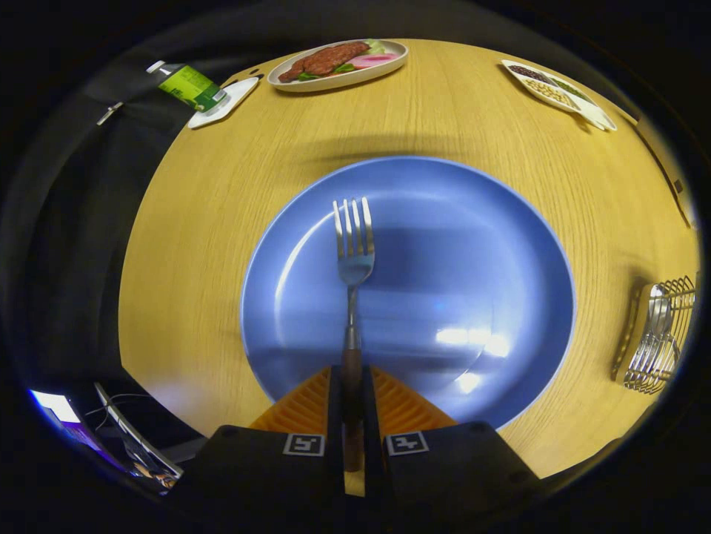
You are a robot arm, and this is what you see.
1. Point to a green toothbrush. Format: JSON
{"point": null}
2. Locate a fork and estimate the distance from the camera (centimetres). Format: JSON
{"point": [353, 252], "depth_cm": 15.6}
